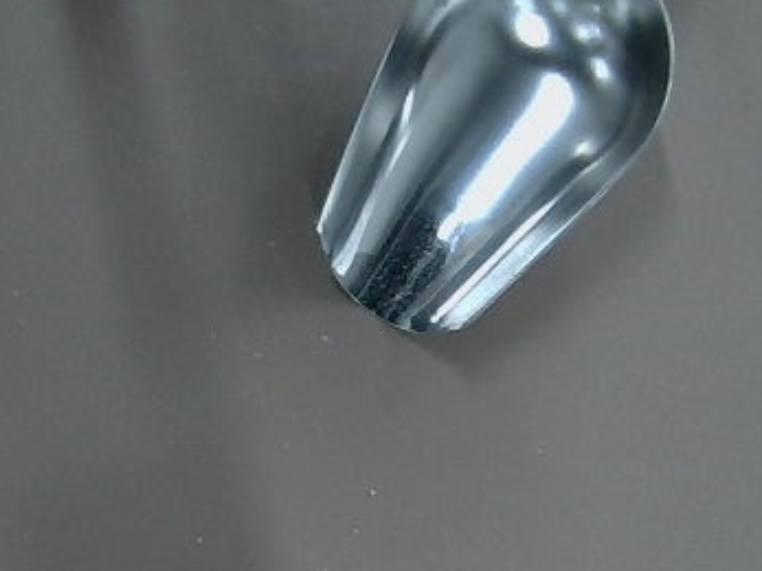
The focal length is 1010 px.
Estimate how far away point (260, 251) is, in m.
0.401
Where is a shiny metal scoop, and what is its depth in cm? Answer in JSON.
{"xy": [521, 84], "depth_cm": 37.0}
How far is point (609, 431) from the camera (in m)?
0.385
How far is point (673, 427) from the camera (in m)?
0.383
